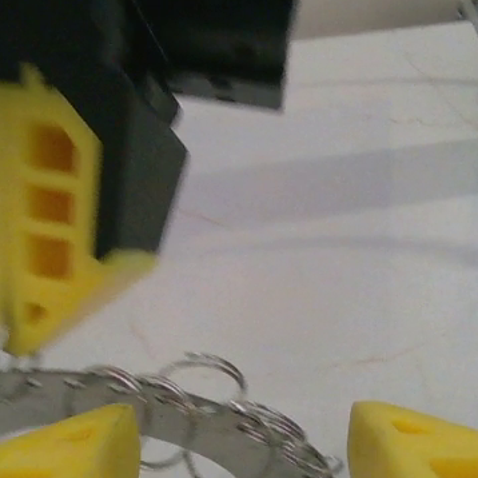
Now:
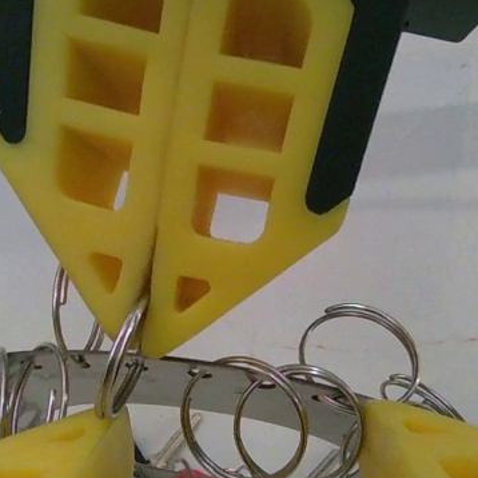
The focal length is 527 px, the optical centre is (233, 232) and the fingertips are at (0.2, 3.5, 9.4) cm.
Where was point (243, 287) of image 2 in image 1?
[70, 311]
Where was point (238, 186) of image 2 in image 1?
[54, 247]
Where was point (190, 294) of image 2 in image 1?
[35, 315]
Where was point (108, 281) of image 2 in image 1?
out of view
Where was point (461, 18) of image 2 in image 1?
[264, 102]
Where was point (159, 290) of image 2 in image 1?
[17, 313]
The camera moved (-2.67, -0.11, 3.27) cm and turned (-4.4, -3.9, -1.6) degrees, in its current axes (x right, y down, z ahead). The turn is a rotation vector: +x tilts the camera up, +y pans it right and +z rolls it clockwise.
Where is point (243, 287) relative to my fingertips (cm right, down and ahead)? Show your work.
Same point in image 1: (70, 311)
Lens distortion: small
Corrected for the turn = (70, 311) rotated by (4.4, 3.9, 1.6) degrees = (108, 265)
Disparity in x = 108 - 243 = -135 px
Pixels from centre = 108 - 233 = -125 px
Depth = (focal length · move right - pixels from centre · move ahead) / disparity = (527 · (-2.67) - (-125) · 3.27) / (-135) = (-1407.09 - (-408.75)) / (-135) = -998.34 / (-135) = 7.4 cm
Right of the camera = (x - centre x) · depth / focal length = (243 - 233) · 7.4 / 527 = 0.1 cm
Down from the camera = (y - centre y) · depth / focal length = (287 - 232) · 7.4 / 527 = 0.8 cm
From the fingertips = (right, down, depth) - fingertips = (0.1, 0.8, 7.4) - (0.2, 3.5, 9.4) = (-0.1, -2.7, -2.0) cm
Between the fingers? no
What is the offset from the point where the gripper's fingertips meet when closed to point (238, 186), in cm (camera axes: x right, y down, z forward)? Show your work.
Same point in image 1: (54, 247)
Lens distortion: small
Corrected for the turn = (54, 247) rotated by (4.4, 3.9, 1.6) degrees = (93, 202)
Disparity in x = 93 - 238 = -145 px
Pixels from centre = 93 - 233 = -140 px
Depth = (focal length · move right - pixels from centre · move ahead) / disparity = (527 · (-2.67) - (-140) · 3.27) / (-145) = (-1407.09 - (-457.8)) / (-145) = -949.29 / (-145) = 6.5 cm
Right of the camera = (x - centre x) · depth / focal length = (238 - 233) · 6.5 / 527 = 0.1 cm
Down from the camera = (y - centre y) · depth / focal length = (186 - 232) · 6.5 / 527 = -0.6 cm
From the fingertips = (right, down, depth) - fingertips = (0.1, -0.6, 6.5) - (0.2, 3.5, 9.4) = (-0.1, -4.1, -2.9) cm
Between the fingers? no
